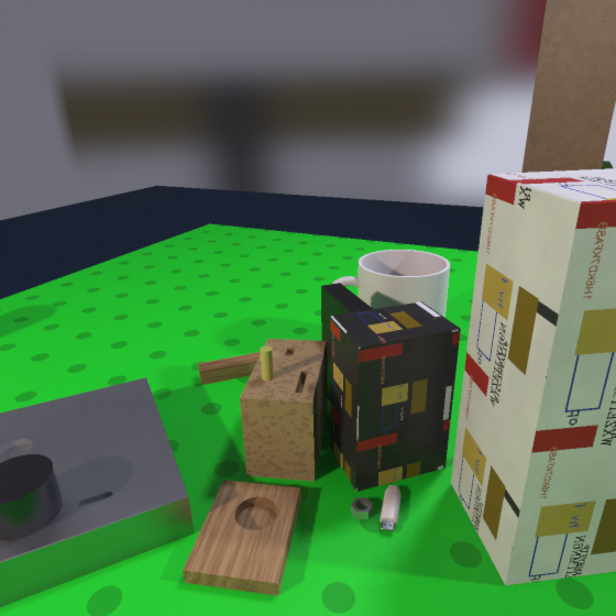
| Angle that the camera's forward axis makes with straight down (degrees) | 67° |
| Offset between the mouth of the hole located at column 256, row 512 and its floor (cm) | 0.8 cm |
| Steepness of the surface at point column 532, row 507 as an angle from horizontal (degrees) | 90° |
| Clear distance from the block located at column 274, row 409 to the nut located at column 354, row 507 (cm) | 3.6 cm |
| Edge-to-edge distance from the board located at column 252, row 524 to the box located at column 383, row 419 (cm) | 3.8 cm |
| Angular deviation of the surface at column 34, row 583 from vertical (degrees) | 0° |
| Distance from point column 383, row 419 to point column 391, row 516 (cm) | 6.2 cm |
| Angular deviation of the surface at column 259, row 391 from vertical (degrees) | 90° |
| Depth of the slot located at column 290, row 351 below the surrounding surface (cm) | 0.5 cm |
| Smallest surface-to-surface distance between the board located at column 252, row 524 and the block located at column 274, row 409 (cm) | 1.7 cm |
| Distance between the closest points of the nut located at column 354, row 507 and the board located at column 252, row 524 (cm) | 3.6 cm |
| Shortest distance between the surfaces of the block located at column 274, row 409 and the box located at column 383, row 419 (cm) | 0.9 cm |
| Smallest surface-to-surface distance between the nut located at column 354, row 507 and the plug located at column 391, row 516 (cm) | 0.6 cm |
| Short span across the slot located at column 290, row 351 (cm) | 0.7 cm |
